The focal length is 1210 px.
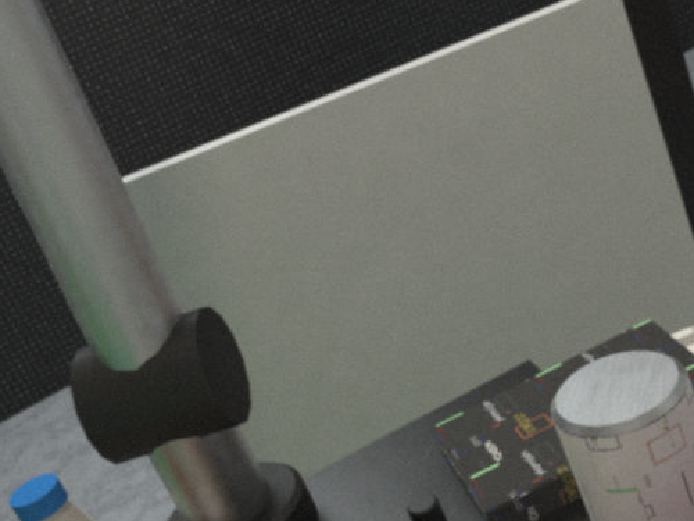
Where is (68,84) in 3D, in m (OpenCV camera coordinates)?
(-0.160, -0.102, 0.719)

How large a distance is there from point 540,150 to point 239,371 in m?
0.47

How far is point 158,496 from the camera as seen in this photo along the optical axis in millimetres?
2443

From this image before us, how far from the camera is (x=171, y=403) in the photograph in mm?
740

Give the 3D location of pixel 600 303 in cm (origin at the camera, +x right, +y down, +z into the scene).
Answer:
(25.6, 4.3, 121.1)

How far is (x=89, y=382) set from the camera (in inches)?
29.61

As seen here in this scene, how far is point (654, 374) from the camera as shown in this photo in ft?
2.02

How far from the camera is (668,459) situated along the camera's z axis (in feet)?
1.96

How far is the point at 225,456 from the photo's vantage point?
776 mm

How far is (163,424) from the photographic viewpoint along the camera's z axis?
0.75m

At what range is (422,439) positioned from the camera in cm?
86.3
